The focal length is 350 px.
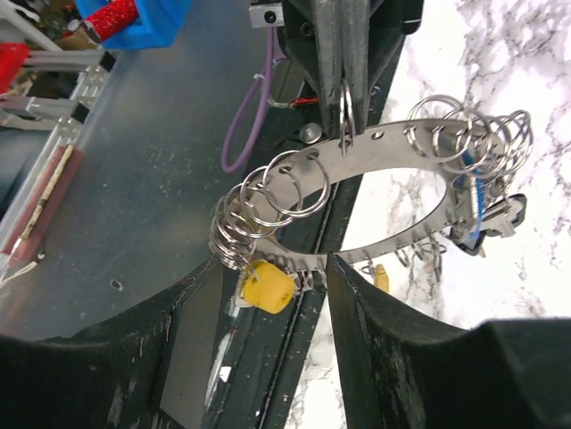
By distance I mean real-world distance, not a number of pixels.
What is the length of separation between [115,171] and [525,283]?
571 millimetres

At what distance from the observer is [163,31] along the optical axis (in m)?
0.601

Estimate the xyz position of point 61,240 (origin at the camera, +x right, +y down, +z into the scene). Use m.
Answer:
(-0.364, 0.039, 0.557)

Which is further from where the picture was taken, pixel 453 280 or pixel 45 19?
pixel 45 19

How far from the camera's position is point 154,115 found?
57.9cm

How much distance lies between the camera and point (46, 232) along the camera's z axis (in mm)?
575

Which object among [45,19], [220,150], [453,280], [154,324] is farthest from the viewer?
[45,19]

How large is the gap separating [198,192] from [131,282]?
0.152 metres

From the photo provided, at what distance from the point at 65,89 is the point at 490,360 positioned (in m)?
0.874

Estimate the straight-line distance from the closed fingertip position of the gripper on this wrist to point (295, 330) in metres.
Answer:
0.249

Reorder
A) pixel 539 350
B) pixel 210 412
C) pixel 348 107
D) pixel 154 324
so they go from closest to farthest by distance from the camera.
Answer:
pixel 539 350
pixel 154 324
pixel 348 107
pixel 210 412

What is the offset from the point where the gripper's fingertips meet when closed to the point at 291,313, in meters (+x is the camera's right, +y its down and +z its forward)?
(0.010, 0.086, 0.234)

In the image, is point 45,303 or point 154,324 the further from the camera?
point 45,303

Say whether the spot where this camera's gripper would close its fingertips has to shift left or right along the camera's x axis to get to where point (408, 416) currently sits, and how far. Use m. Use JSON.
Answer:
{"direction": "right", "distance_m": 0.027}

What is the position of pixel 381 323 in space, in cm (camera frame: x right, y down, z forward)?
(2.0, 2.3, 7.6)

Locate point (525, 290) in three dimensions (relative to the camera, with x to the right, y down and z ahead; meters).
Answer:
(0.213, 0.066, 0.309)

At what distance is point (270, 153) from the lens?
462 mm

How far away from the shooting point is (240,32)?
0.571 m

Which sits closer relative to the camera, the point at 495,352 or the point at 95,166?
the point at 495,352

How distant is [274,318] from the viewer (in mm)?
387

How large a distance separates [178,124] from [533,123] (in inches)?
18.44

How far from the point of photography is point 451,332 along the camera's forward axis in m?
0.068

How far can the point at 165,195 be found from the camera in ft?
1.662

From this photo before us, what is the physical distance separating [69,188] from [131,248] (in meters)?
0.207

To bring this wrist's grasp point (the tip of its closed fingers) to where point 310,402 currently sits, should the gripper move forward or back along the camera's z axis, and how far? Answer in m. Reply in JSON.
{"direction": "forward", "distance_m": 0.194}

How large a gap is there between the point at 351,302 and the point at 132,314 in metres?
0.057

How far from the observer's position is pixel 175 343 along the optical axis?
87 mm
